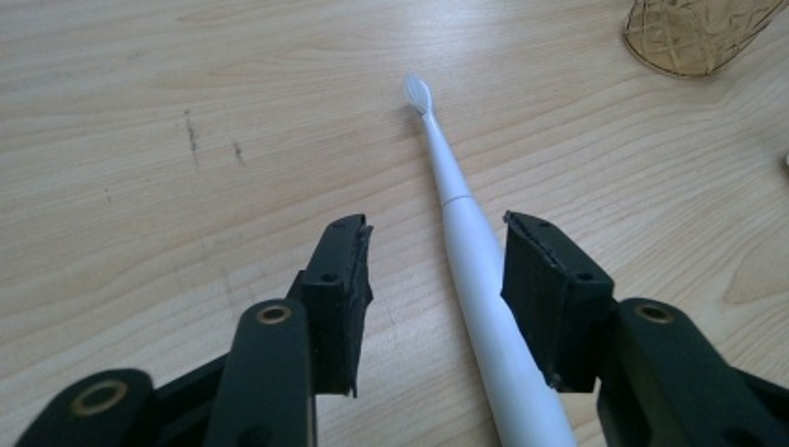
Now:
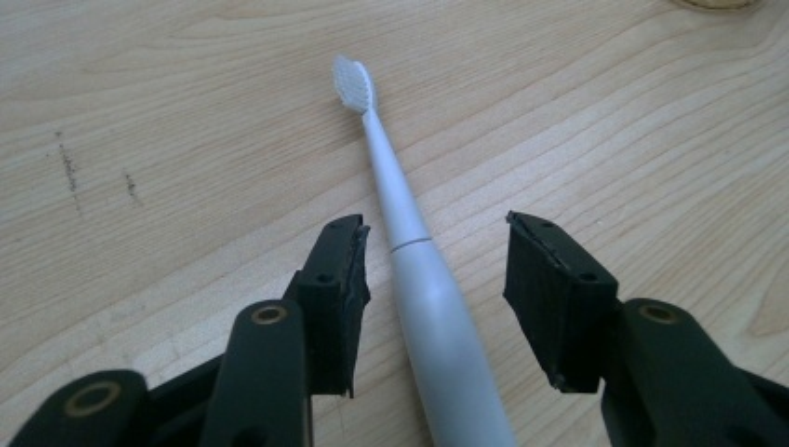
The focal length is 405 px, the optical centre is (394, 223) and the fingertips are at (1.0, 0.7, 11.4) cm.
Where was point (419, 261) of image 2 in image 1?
[466, 215]
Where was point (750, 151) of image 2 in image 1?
[717, 172]
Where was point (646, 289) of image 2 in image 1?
[639, 262]
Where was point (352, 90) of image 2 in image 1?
[418, 97]
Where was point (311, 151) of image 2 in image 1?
[379, 141]
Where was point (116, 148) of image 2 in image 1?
[229, 125]
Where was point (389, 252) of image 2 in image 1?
[440, 210]
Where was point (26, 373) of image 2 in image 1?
[144, 275]
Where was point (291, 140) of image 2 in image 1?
[363, 132]
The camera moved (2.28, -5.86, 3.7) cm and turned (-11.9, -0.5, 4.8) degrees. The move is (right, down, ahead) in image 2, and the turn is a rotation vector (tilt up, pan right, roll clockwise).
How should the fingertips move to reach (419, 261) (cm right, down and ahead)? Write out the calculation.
Match in image 1: (466, 215)
Lens distortion: small
Corrected for the turn = (466, 215) rotated by (11.9, 0.5, -4.8) degrees = (467, 123)
Disparity in y = 123 - 261 = -138 px
Pixels from centre = 123 - 223 = -100 px
Depth = (focal length * move down - pixels from centre * move ahead) / disparity = (405 * (-5.86) - (-100) * 3.7) / (-138) = (-2373.3 - (-370)) / (-138) = -2003.3 / (-138) = 14.5 cm
Right of the camera = (x - centre x) * depth / focal length = (419 - 394) * 14.5 / 405 = 0.9 cm
Down from the camera = (y - centre y) * depth / focal length = (261 - 223) * 14.5 / 405 = 1.4 cm
Offset = (right, down, depth) - fingertips = (0.9, 1.4, 14.5) - (1.0, 0.7, 11.4) = (-0.1, 0.7, 3.1) cm
Between the fingers? no
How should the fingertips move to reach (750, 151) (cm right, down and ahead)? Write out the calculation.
Match in image 1: (717, 172)
Lens distortion: small
Corrected for the turn = (717, 172) rotated by (11.9, 0.5, -4.8) degrees = (732, 53)
Disparity in y = 53 - 151 = -98 px
Pixels from centre = 53 - 223 = -170 px
Depth = (focal length * move down - pixels from centre * move ahead) / disparity = (405 * (-5.86) - (-170) * 3.7) / (-98) = (-2373.3 - (-629)) / (-98) = -1744.3 / (-98) = 17.8 cm
Right of the camera ~ 15.8 cm
Down from the camera ~ -3.2 cm
Offset = (right, down, depth) - fingertips = (15.8, -3.2, 17.8) - (1.0, 0.7, 11.4) = (14.8, -3.9, 6.4) cm
Between the fingers? no
